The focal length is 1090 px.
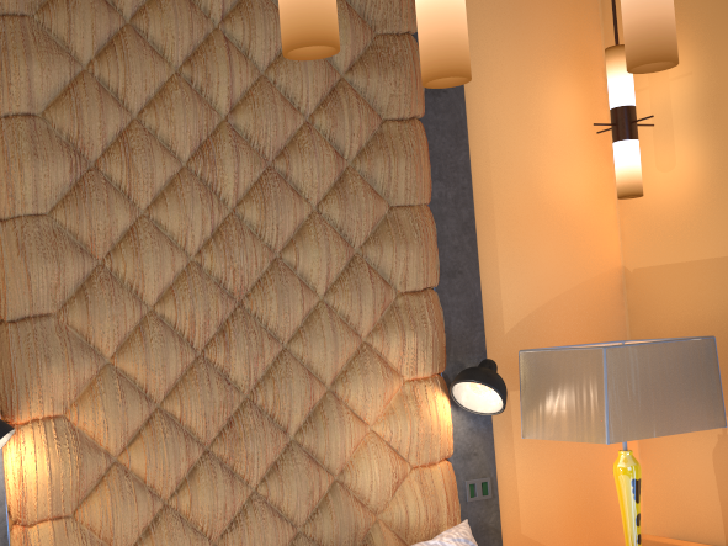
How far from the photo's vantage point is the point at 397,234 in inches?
145

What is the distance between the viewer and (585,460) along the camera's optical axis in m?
4.12

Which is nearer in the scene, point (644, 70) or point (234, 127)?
point (644, 70)

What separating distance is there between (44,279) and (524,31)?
6.76 ft

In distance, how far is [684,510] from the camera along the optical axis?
4065 mm

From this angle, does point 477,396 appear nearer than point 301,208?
No

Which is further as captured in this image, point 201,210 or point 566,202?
point 566,202

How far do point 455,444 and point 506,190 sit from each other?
3.12 feet

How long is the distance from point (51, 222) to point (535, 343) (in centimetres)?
184

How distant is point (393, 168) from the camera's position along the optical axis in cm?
370

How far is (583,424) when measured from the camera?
3468 mm

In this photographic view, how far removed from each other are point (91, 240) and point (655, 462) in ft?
7.51

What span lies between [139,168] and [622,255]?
1.97 metres

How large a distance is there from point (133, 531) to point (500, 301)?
1584 millimetres

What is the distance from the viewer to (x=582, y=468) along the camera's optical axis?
162 inches

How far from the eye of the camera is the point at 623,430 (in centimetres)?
340

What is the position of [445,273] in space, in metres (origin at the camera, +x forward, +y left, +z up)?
(3.82, -0.28, 0.00)

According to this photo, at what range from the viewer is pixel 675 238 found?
4.06 meters

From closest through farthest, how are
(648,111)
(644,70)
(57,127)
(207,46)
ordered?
(644,70)
(57,127)
(207,46)
(648,111)

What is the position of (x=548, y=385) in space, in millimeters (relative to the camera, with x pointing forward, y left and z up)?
(3613, -598, -367)

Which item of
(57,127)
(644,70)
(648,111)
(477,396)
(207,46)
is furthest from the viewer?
(648,111)

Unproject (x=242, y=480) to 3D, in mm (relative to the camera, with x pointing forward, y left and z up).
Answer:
(3363, 379, -645)

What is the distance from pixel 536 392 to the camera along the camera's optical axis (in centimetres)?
367
